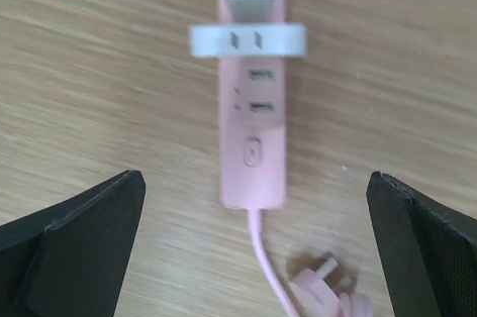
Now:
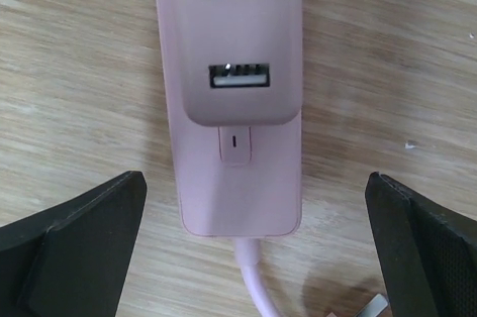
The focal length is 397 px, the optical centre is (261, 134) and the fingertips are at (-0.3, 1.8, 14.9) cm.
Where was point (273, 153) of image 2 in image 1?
[270, 159]
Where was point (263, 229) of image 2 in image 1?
[265, 203]
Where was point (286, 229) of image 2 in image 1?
[278, 204]
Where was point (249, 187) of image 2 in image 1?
[258, 177]
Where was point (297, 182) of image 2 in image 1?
[284, 175]
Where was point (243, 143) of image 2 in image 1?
[256, 152]
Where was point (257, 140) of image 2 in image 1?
[263, 151]
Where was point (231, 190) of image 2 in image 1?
[248, 178]
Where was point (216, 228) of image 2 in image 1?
[239, 202]
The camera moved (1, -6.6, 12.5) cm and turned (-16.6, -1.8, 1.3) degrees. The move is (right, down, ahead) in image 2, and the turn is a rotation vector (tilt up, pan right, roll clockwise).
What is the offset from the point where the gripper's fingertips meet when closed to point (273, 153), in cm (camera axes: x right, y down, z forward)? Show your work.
Match in image 1: (270, 159)
Lens distortion: small
Corrected for the turn = (270, 159) rotated by (16.6, 1.8, -1.3) degrees = (282, 42)
Parallax in y = 42 - 153 = -111 px
Pixels from centre = 42 - 134 = -92 px
Depth = (focal length * move down - pixels from centre * move ahead) / parallax = (397 * (-6.6) - (-92) * 12.5) / (-111) = (-2620.2 - (-1150)) / (-111) = -1470.2 / (-111) = 13.2 cm
Right of the camera = (x - centre x) * depth / focal length = (273 - 261) * 13.2 / 397 = 0.4 cm
Down from the camera = (y - centre y) * depth / focal length = (153 - 134) * 13.2 / 397 = 0.6 cm
Offset = (right, down, depth) - fingertips = (0.4, 0.6, 13.2) - (-0.3, 1.8, 14.9) = (0.7, -1.2, -1.7) cm
Would the fingertips close on that exact spot? no
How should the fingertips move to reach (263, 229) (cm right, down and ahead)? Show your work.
Match in image 1: (265, 203)
Lens distortion: small
Corrected for the turn = (265, 203) rotated by (16.6, 1.8, -1.3) degrees = (278, 87)
Parallax in y = 87 - 229 = -142 px
Pixels from centre = 87 - 134 = -47 px
Depth = (focal length * move down - pixels from centre * move ahead) / parallax = (397 * (-6.6) - (-47) * 12.5) / (-142) = (-2620.2 - (-587.5)) / (-142) = -2032.7 / (-142) = 14.3 cm
Right of the camera = (x - centre x) * depth / focal length = (263 - 261) * 14.3 / 397 = 0.1 cm
Down from the camera = (y - centre y) * depth / focal length = (229 - 134) * 14.3 / 397 = 3.4 cm
Offset = (right, down, depth) - fingertips = (0.1, 3.4, 14.3) - (-0.3, 1.8, 14.9) = (0.4, 1.6, -0.6) cm
Would the fingertips close on that exact spot? yes
